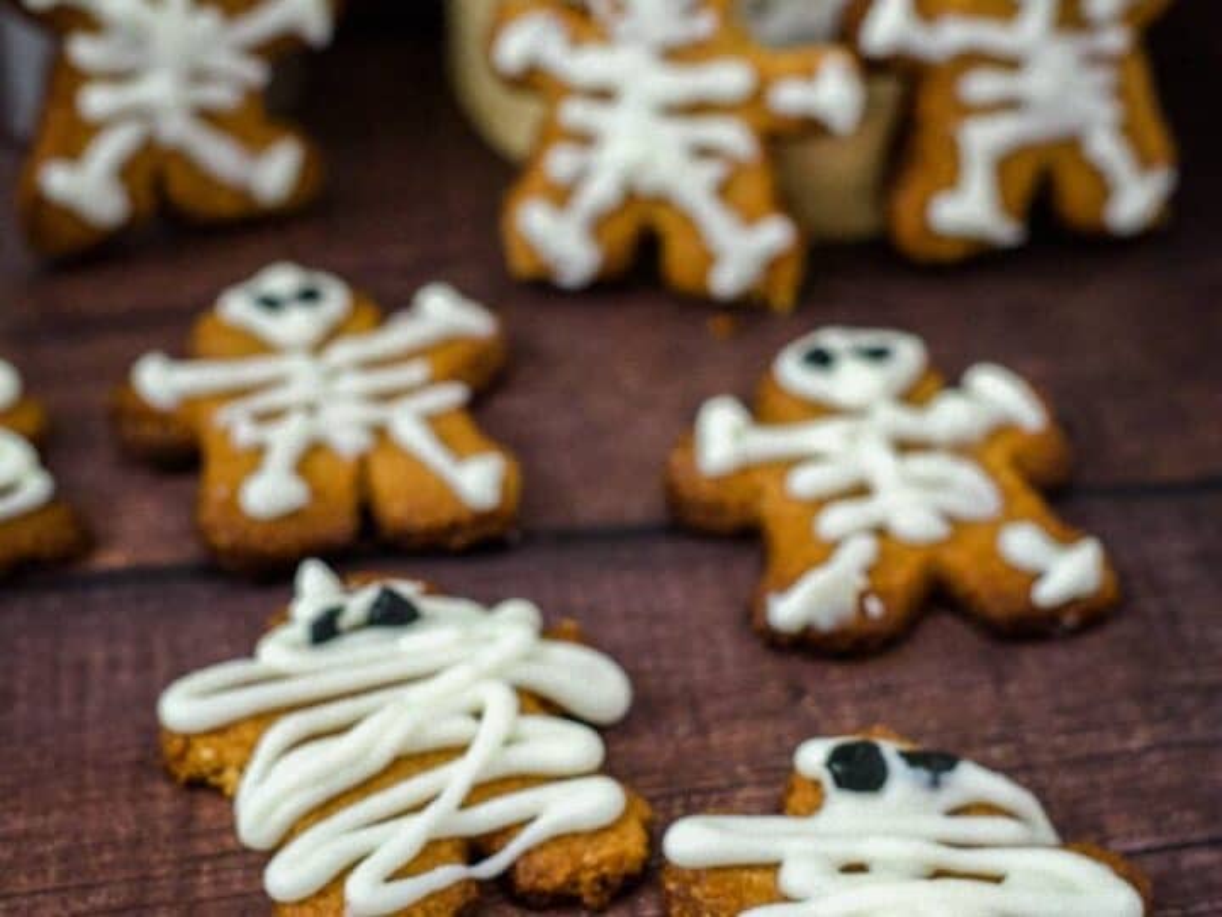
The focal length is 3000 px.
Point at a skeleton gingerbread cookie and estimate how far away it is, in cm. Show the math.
Location: (893, 846)
Edges: (666, 839), (1148, 883)
Apparent size = sqrt((1148 - 666)**2 + (883 - 839)**2) = 484 px
Physical size ~ 7.2 cm
Distance from the camera = focal length * physical size / apparent size = 3000 * 7.2 / 484 = 44.6 cm
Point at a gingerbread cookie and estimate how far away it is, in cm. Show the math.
Location: (414, 754)
Edges: (160, 703), (645, 805)
Apparent size = sqrt((645 - 160)**2 + (805 - 703)**2) = 496 px
Physical size ~ 7.6 cm
Distance from the camera = focal length * physical size / apparent size = 3000 * 7.6 / 496 = 46.0 cm
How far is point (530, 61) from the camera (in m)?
0.565
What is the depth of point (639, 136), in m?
0.562
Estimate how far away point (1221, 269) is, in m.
0.595
